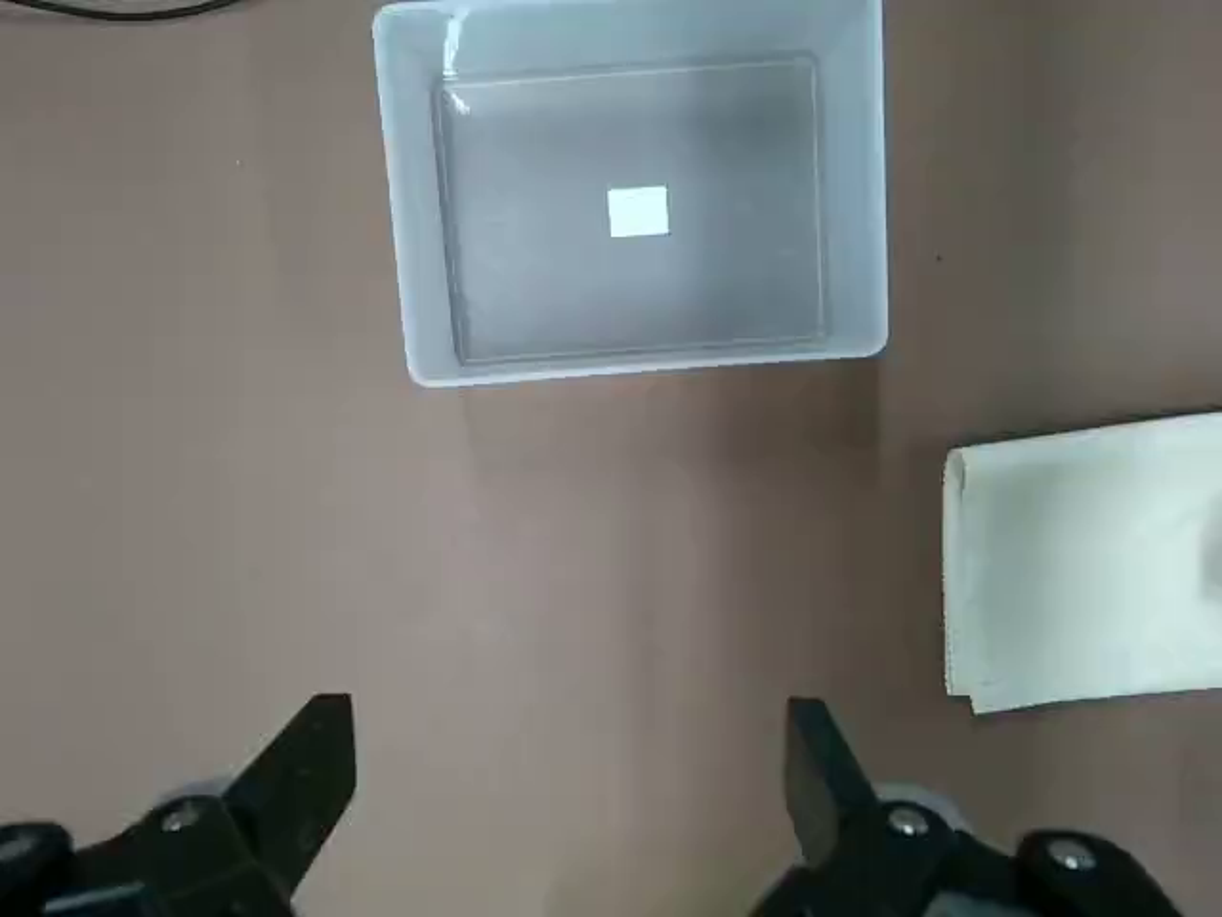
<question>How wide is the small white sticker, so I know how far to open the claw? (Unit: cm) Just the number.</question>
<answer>4.6</answer>
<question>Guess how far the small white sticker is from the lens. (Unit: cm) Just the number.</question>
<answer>58.0</answer>
